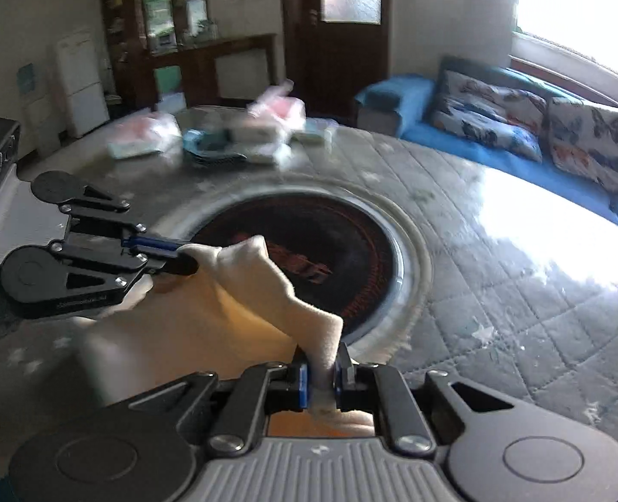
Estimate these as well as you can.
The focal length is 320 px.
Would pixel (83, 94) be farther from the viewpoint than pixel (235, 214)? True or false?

true

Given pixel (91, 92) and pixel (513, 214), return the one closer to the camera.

pixel (513, 214)

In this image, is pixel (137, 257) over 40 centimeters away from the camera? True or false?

false

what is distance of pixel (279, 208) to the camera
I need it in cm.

about 39.7 centimeters

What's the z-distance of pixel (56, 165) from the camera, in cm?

about 263.4 centimeters

